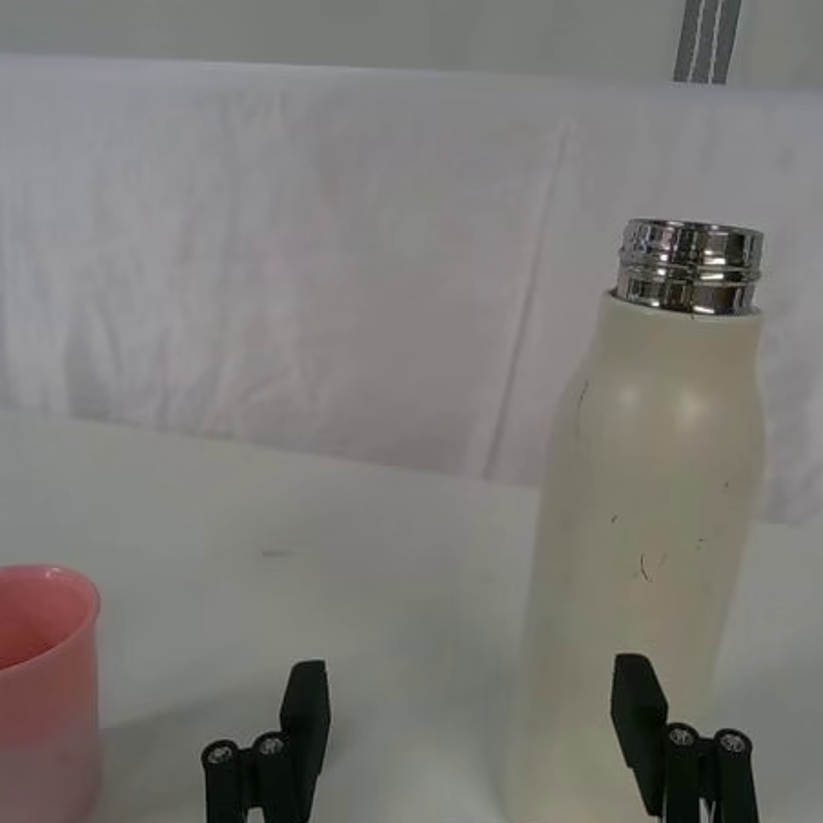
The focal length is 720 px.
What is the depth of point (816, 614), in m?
0.429
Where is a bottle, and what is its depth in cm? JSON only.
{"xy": [658, 432], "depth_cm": 20.5}
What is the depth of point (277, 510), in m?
0.512
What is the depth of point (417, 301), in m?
0.607
